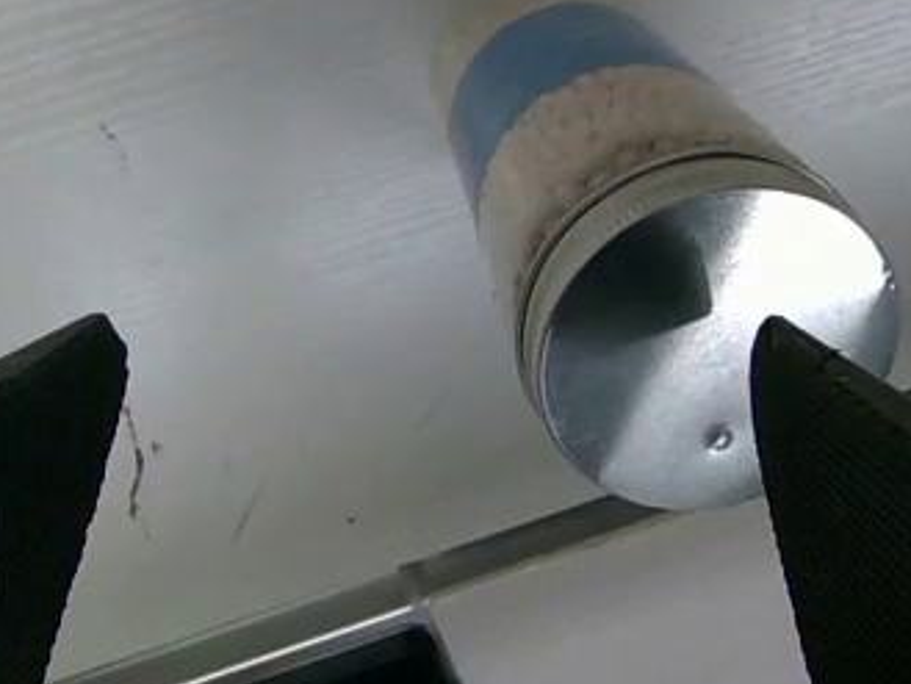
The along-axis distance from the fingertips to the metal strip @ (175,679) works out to 2.3 cm.
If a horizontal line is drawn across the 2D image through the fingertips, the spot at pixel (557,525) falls below it.
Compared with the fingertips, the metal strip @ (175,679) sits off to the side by 9.3 cm left.
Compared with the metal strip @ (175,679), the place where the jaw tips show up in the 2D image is higher.
